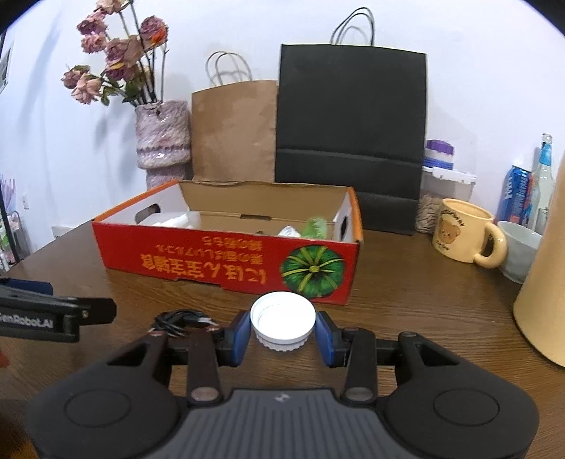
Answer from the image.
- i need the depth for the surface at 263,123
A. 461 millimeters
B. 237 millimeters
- A
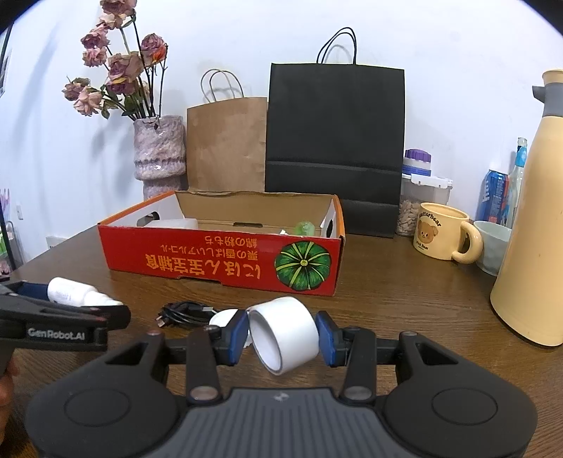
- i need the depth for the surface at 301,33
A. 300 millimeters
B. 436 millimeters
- B
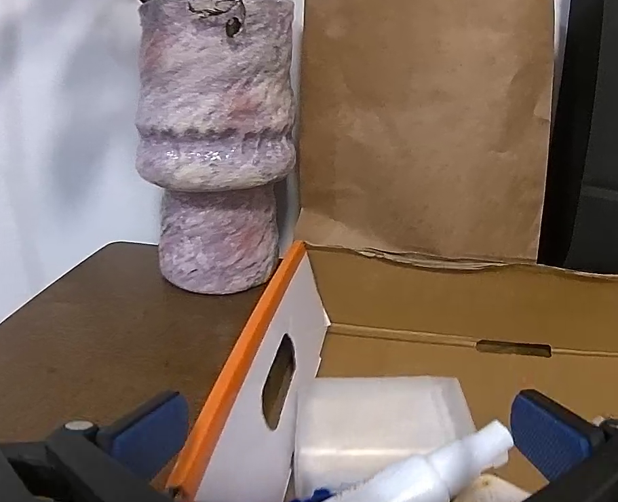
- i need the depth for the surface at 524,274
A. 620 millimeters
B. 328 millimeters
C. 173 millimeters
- B
